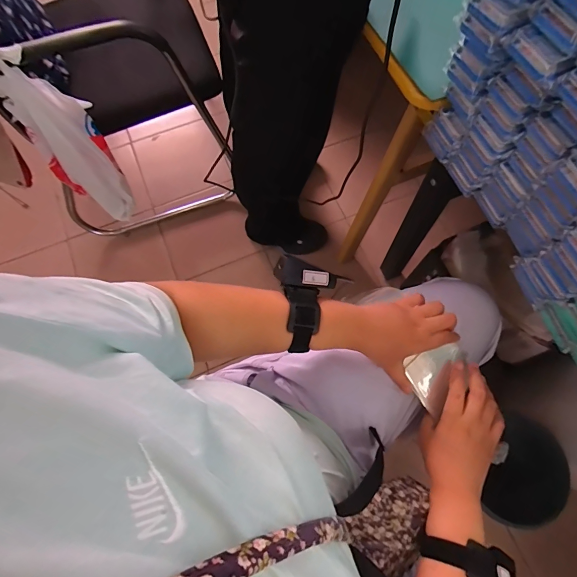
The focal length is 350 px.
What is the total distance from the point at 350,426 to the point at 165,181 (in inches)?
63.76

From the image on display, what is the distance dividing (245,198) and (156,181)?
2.905 ft

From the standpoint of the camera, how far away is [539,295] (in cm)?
42.0

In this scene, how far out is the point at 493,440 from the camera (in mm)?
424

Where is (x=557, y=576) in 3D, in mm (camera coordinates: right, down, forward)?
(716, 765, 906)

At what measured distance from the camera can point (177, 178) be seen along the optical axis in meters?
1.776

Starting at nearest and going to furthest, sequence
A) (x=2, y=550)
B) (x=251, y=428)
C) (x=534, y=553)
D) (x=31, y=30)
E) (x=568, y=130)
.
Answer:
(x=2, y=550) → (x=251, y=428) → (x=568, y=130) → (x=534, y=553) → (x=31, y=30)

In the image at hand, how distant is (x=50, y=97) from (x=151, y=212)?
2.147ft

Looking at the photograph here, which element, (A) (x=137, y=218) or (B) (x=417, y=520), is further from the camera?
(A) (x=137, y=218)

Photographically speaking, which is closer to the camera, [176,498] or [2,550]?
[2,550]

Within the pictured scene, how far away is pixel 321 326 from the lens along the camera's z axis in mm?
401

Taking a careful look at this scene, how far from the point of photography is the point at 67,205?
59.53 inches

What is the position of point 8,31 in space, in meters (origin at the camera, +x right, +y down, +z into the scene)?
(-0.844, -0.776, 1.119)

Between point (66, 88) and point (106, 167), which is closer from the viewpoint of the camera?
point (106, 167)

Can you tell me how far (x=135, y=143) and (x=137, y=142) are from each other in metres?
0.011

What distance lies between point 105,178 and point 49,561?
1130 millimetres

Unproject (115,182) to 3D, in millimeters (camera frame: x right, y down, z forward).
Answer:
(-496, -305, 1048)

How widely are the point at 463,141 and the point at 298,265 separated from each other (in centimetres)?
28.1

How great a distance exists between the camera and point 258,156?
868 mm

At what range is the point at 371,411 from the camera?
1.472 feet

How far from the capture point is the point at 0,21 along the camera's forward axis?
106.5cm

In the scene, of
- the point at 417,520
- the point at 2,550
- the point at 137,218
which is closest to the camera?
the point at 2,550

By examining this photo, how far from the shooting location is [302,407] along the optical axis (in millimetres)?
445
